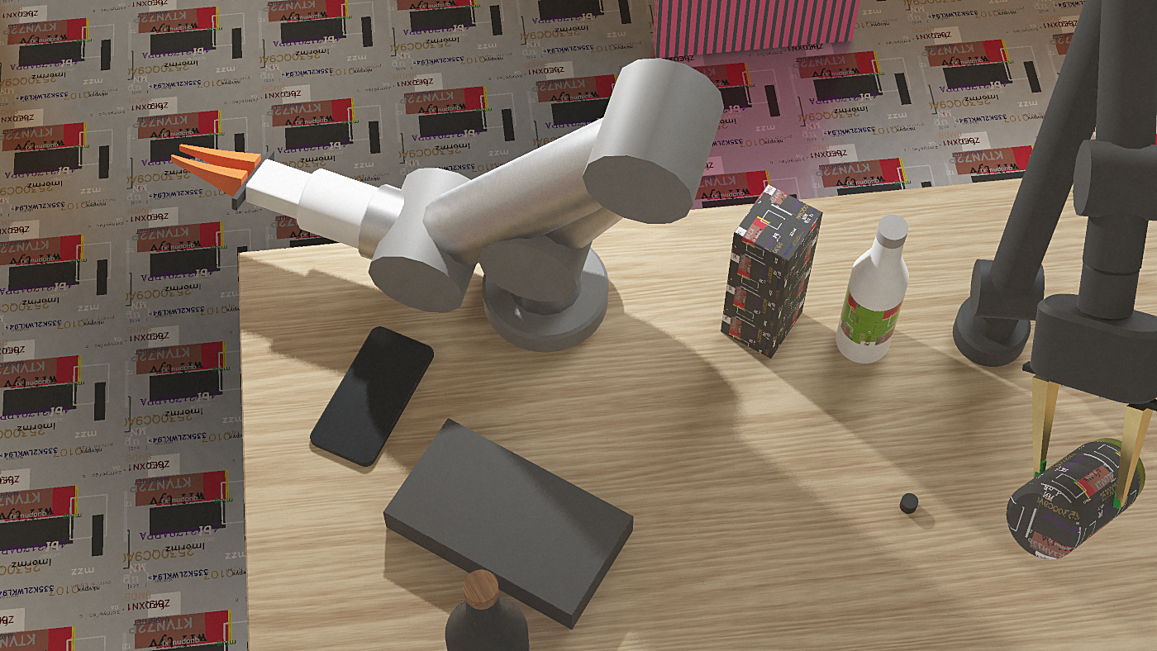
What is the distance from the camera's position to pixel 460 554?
1887 millimetres

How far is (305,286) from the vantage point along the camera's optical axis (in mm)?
2090

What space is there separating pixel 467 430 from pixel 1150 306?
0.778 m

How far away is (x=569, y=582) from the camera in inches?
73.69

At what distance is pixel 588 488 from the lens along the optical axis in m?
1.967

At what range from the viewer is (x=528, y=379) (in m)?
2.031

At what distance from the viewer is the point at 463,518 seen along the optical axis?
6.256 ft

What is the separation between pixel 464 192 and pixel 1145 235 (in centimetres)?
71.4

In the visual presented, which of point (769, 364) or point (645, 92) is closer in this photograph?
point (645, 92)

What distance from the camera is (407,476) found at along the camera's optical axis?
193.1 centimetres

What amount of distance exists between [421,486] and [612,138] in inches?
17.56

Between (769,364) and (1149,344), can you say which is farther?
(769,364)

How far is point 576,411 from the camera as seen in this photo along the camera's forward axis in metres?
2.012

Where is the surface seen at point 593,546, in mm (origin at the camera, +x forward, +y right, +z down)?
(1891, 16, 225)

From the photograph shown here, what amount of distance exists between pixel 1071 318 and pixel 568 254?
0.566 metres

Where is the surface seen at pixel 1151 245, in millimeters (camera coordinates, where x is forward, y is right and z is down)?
(2116, 654, -91)

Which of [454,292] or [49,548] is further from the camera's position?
[49,548]

